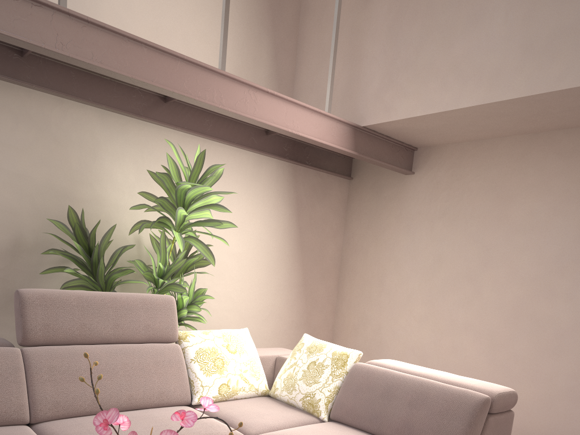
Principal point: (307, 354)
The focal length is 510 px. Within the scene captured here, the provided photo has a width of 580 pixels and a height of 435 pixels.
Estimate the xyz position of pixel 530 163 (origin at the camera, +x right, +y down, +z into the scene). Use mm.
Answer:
(1543, -1319, 3551)

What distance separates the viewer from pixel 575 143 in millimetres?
3338

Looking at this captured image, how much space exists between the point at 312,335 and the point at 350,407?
224cm

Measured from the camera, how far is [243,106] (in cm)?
310

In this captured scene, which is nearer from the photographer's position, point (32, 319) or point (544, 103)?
point (32, 319)

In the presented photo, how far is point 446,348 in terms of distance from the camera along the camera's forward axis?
13.4 ft

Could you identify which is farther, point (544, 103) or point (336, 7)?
point (336, 7)

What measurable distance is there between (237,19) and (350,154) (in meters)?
1.33

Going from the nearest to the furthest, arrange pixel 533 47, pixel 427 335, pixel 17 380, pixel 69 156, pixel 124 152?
pixel 17 380 < pixel 533 47 < pixel 69 156 < pixel 124 152 < pixel 427 335

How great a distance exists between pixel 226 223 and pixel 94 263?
80 centimetres

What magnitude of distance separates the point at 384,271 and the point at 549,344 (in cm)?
155

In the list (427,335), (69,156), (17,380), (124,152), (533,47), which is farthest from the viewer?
(427,335)

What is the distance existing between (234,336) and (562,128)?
8.32 feet

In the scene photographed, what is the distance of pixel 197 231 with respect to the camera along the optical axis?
310 cm

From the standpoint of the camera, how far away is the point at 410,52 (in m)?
3.43

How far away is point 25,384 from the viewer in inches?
88.0

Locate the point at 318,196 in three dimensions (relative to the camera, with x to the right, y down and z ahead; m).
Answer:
(0.10, -1.41, 4.56)

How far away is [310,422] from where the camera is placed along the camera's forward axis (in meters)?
2.68

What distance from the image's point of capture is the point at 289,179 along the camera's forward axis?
14.1 ft

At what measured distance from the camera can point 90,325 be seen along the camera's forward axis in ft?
8.18

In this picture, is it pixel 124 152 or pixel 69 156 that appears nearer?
pixel 69 156

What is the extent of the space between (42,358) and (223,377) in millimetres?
905

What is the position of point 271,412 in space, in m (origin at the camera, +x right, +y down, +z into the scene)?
(-0.19, 0.31, 2.71)
